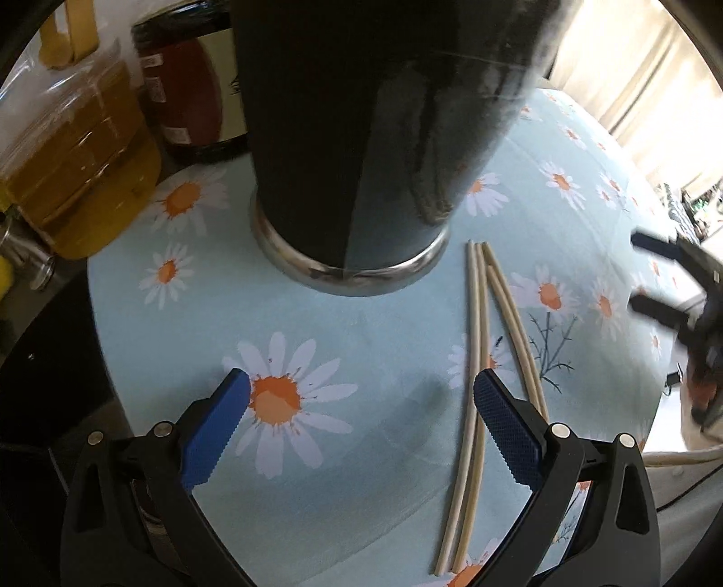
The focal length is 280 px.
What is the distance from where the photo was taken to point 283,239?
5.08 inches

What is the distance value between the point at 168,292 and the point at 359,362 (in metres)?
0.107

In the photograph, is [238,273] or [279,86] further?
[238,273]

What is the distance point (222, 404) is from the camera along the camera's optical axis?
84 millimetres

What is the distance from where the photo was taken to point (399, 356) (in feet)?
0.424

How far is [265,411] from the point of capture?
11.1 centimetres

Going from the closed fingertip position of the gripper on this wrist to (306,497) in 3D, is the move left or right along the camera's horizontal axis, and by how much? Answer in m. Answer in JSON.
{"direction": "left", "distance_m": 0.024}

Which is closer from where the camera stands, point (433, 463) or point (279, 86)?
point (279, 86)

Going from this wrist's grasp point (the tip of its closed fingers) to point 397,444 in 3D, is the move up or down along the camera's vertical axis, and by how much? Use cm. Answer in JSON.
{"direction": "down", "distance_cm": 3.4}

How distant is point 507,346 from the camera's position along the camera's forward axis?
0.139 meters

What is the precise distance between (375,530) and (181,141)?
247 millimetres

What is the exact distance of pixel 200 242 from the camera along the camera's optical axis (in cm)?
13.6

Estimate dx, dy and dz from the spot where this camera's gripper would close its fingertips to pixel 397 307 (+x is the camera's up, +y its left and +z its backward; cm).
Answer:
(2.8, -1.9, -0.8)

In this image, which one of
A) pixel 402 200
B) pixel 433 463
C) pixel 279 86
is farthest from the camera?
pixel 433 463

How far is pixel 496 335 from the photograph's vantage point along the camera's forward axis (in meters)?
0.140

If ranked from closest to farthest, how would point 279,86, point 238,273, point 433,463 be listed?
point 279,86 → point 433,463 → point 238,273

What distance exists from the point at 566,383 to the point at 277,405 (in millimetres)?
170

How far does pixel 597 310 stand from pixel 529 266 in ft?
0.260

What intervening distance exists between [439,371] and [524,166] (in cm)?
20.9

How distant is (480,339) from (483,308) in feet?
0.060

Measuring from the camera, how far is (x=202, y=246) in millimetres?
136

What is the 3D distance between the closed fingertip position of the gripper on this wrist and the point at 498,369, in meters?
0.075

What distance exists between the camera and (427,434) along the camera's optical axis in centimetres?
11.6

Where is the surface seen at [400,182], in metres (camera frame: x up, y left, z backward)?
(0.033, -0.012, -0.078)

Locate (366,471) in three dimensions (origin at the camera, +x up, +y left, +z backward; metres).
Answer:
(-0.079, -0.003, -0.107)

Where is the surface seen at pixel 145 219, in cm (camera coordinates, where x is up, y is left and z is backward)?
(4.8, 13.9, -13.6)

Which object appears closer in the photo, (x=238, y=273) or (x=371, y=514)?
(x=371, y=514)
